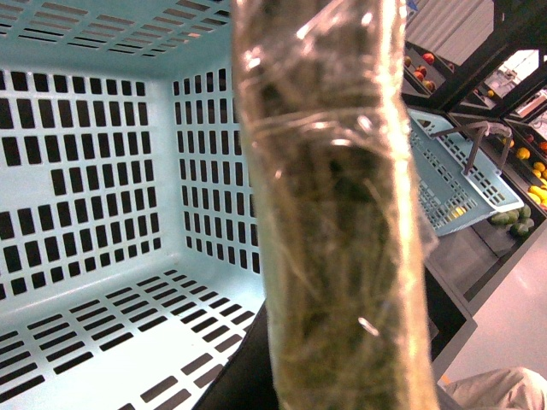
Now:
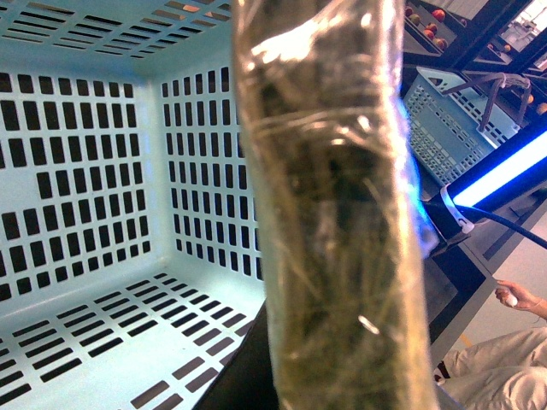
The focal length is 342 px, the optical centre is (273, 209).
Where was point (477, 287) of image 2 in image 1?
[458, 327]
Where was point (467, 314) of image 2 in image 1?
[447, 355]
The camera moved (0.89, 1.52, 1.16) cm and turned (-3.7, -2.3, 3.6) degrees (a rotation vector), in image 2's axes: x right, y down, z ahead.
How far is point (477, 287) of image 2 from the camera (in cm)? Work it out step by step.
Match in image 1: (458, 327)
Lens distortion: small
Without the rotation = (458, 327) rotated by (3.7, 2.3, -3.6) degrees = (479, 293)
Disparity in y = 293 - 287 = 6 px, too small to triangulate
Depth ≈ 62.8 cm
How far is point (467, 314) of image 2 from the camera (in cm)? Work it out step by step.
Match in image 1: (447, 355)
Lens distortion: small
Without the rotation = (447, 355) rotated by (3.7, 2.3, -3.6) degrees = (468, 321)
Disparity in y = 321 - 314 = 7 px, too small to triangulate
Depth ≈ 55.7 cm
